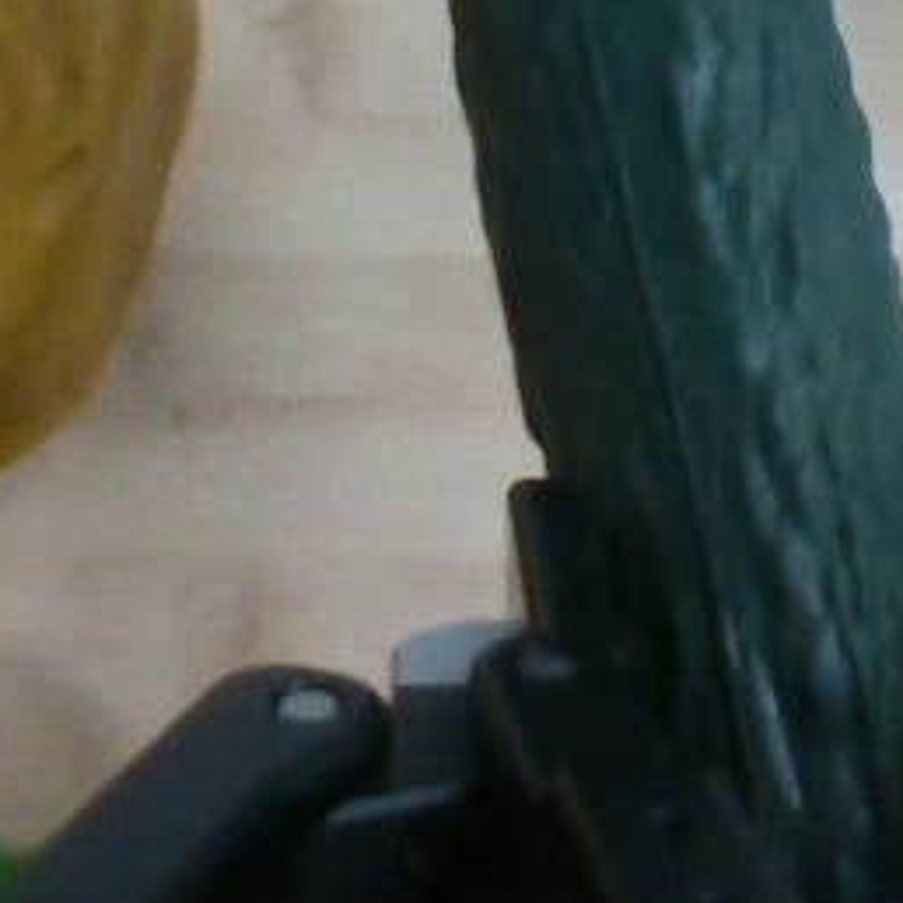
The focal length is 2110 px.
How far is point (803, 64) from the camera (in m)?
0.157
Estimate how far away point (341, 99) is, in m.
0.339
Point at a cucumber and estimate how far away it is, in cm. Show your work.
Pixel: (670, 134)
Edge pixels: (480, 186), (859, 115)
Size in pixels = sqrt((859 - 480)^2 + (186 - 115)^2) = 386 px
Actual size ≈ 2.9 cm
Distance from the camera = focal length * actual size / size in pixels = 2110 * 2.9 / 386 = 15.9 cm
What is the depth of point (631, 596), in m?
0.151
